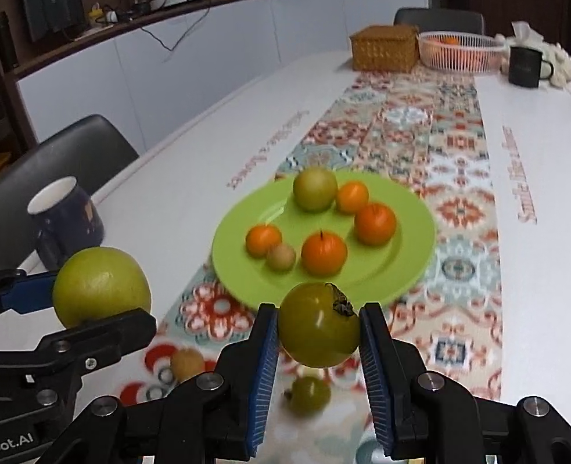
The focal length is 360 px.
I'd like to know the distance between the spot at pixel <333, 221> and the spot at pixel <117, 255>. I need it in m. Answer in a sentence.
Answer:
The distance separating the spot at pixel <333, 221> and the spot at pixel <117, 255> is roughly 0.263 m.
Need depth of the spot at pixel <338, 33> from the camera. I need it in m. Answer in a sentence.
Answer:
Relative to the camera, the spot at pixel <338, 33> sits at a depth of 1.760 m.
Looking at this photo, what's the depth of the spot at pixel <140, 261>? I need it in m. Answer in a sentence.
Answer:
By my estimate, the spot at pixel <140, 261> is 0.387 m from the camera.
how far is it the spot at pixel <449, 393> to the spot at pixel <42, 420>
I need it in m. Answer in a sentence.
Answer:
distance from the spot at pixel <449, 393> to the spot at pixel <42, 420> is roughly 0.107 m
